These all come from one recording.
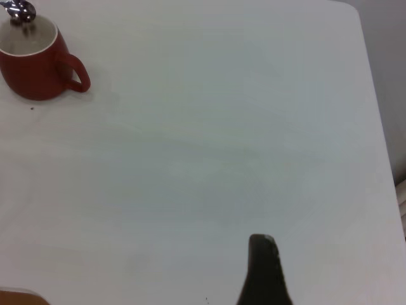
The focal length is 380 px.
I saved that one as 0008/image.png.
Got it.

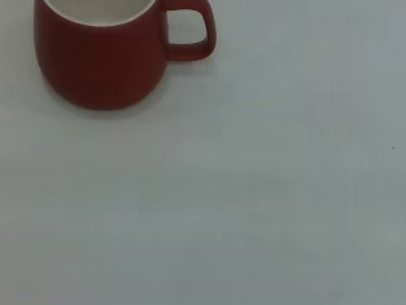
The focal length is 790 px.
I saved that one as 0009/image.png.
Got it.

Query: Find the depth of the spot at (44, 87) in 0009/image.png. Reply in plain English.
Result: It's about 562 millimeters away.
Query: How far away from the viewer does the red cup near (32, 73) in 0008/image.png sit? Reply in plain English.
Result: Its depth is about 489 millimeters.
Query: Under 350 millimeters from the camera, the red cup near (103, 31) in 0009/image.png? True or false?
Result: false
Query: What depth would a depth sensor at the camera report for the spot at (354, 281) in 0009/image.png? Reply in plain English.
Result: Estimated at 496 millimeters.
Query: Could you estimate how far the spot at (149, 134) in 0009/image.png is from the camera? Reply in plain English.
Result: Maybe 546 millimeters.
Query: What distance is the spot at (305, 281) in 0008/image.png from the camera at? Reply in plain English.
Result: About 447 millimeters from the camera.
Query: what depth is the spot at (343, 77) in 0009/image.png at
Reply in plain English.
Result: Approximately 586 millimeters.
